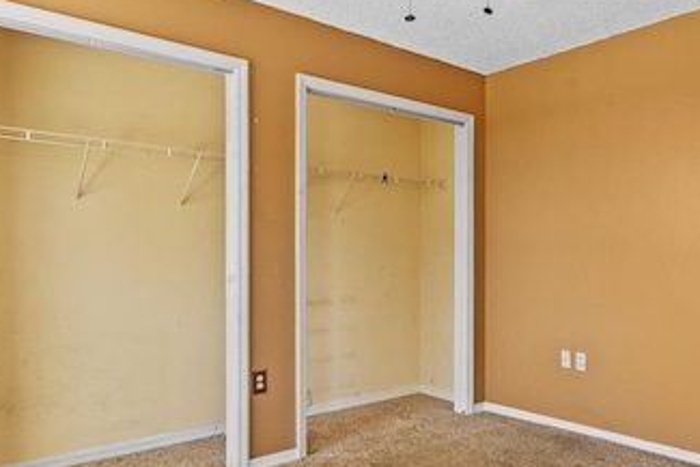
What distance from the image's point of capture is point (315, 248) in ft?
15.6

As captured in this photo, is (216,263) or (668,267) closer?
(668,267)

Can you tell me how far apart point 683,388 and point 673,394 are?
0.27ft

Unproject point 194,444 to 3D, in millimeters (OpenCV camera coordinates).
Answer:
(-936, 1342, 4043)

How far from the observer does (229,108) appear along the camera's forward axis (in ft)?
11.5

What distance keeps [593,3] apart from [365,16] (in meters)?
1.30

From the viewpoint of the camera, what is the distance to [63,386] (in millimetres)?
3801

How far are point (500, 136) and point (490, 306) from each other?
1275 mm

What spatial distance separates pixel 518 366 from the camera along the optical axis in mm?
4244

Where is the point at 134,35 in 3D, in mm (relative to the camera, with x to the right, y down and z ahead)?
(-979, -931, 3248)

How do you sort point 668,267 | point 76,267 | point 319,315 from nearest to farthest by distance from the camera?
point 668,267 → point 76,267 → point 319,315

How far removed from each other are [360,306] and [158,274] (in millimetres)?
1520

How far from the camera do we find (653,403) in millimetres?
3316

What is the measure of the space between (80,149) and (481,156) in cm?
258

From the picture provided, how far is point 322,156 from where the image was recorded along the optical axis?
188 inches

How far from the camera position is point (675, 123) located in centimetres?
332

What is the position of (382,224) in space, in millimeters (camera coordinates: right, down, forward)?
(299, -61, 5046)

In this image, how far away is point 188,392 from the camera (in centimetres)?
417

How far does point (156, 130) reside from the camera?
4176 millimetres

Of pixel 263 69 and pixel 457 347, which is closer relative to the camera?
pixel 263 69

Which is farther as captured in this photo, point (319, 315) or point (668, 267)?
point (319, 315)

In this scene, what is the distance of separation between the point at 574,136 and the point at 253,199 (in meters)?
2.09

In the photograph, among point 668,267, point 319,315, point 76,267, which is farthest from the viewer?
point 319,315
